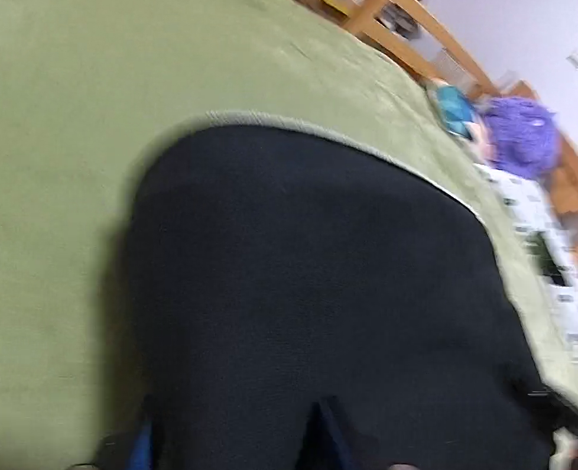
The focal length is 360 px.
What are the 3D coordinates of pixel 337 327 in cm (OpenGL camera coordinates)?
(1.9, -3.5, -13.8)

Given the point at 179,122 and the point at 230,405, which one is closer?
the point at 230,405

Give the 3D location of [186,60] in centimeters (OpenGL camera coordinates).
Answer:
(-9.8, 18.7, -34.1)

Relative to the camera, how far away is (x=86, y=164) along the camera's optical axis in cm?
19.1

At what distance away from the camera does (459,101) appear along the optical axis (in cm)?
108.8

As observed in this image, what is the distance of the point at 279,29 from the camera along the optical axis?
0.610 m

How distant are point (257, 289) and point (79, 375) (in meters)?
0.082

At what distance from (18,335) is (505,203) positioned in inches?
48.99

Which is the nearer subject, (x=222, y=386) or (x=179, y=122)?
(x=222, y=386)

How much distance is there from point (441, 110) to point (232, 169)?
112.1 cm

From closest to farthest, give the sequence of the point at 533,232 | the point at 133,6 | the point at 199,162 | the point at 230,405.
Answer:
the point at 230,405 → the point at 199,162 → the point at 133,6 → the point at 533,232

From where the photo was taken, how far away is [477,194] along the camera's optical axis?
2.545ft

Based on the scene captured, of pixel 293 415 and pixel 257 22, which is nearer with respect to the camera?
pixel 293 415

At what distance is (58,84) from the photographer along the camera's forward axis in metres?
0.220

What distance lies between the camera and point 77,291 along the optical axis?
0.471 ft

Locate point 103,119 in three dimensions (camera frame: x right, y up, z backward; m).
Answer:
(-0.124, 0.087, -0.222)

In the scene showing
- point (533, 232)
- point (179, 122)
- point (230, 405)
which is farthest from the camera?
point (533, 232)

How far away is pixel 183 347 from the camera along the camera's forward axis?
0.357 feet

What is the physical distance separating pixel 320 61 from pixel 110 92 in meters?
0.468

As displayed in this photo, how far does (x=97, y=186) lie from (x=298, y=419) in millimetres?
163

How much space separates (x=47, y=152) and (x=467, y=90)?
154.8 cm

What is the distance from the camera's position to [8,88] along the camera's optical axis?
0.191 meters

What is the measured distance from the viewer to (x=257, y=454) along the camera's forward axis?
9.6cm
